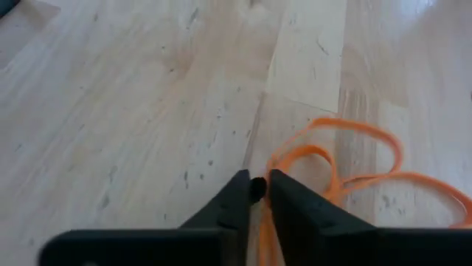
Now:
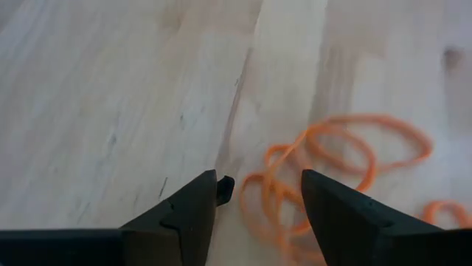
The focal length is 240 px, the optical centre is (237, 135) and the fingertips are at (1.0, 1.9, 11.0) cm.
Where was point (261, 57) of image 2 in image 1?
[276, 102]
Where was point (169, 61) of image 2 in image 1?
[176, 107]
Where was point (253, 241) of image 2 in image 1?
out of view
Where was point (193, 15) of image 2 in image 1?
[203, 58]
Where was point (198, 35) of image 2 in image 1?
[208, 79]
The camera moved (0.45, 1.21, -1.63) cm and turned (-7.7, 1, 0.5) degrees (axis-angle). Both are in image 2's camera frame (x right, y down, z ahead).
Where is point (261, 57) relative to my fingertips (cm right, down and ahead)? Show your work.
Match in image 1: (276, 102)
Lens distortion: small
Corrected for the turn = (276, 102) rotated by (7.7, -1, -0.5) degrees = (272, 68)
Disparity in x = 272 - 261 = 11 px
Pixels from centre = 272 - 237 = 35 px
Depth = (focal length · move right - pixels from centre · move ahead) / disparity = (240 · 0.45 - 35 · (-1.63)) / 11 = (108 - (-57.05)) / 11 = 165.05 / 11 = 15.0 cm
Right of the camera = (x - centre x) · depth / focal length = (261 - 237) · 15.0 / 240 = 1.5 cm
Down from the camera = (y - centre y) · depth / focal length = (57 - 135) · 15.0 / 240 = -4.9 cm
Offset = (right, down, depth) - fingertips = (1.5, -4.9, 15.0) - (1.0, 1.9, 11.0) = (0.5, -6.8, 4.0) cm
Between the fingers? no
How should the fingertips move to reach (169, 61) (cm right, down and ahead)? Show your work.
Match in image 1: (176, 107)
Lens distortion: small
Corrected for the turn = (176, 107) rotated by (7.7, -1, -0.5) degrees = (170, 74)
Disparity in y = 74 - 61 = 13 px
Pixels from centre = 74 - 135 = -61 px
Depth = (focal length · move down - pixels from centre · move ahead) / disparity = (240 · 1.21 - (-61) · (-1.63)) / 13 = (290.4 - 99.43) / 13 = 190.97 / 13 = 14.7 cm
Right of the camera = (x - centre x) · depth / focal length = (169 - 237) · 14.7 / 240 = -4.2 cm
Down from the camera = (y - centre y) · depth / focal length = (61 - 135) · 14.7 / 240 = -4.5 cm
Offset = (right, down, depth) - fingertips = (-4.2, -4.5, 14.7) - (1.0, 1.9, 11.0) = (-5.2, -6.4, 3.7) cm
Between the fingers? no
